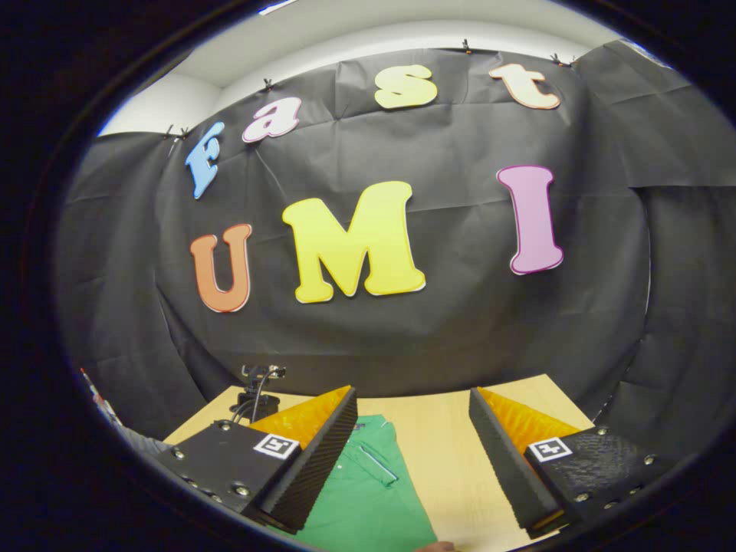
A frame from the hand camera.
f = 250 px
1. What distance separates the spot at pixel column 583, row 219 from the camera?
~444 mm.
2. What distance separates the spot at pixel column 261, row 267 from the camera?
~678 mm.
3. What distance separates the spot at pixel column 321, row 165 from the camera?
~624 mm.
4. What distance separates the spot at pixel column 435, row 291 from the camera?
~564 mm.
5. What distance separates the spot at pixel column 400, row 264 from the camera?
~582 mm.
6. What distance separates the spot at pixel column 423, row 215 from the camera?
~563 mm.
